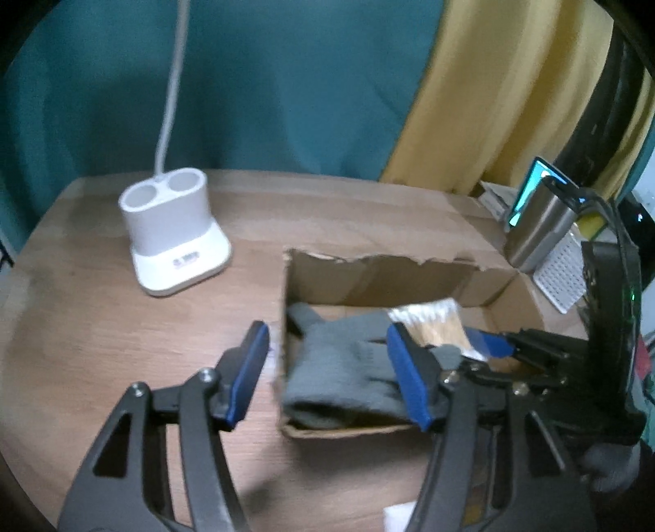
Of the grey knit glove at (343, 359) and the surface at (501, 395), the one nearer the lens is the surface at (501, 395).
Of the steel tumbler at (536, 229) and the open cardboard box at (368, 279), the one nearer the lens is the open cardboard box.
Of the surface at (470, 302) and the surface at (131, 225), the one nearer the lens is the surface at (131, 225).
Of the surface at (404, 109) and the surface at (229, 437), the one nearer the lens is the surface at (229, 437).
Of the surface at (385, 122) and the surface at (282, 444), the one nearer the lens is the surface at (282, 444).
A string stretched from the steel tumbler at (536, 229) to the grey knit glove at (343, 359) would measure 0.362 metres.
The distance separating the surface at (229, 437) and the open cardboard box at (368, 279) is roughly 0.164 metres.
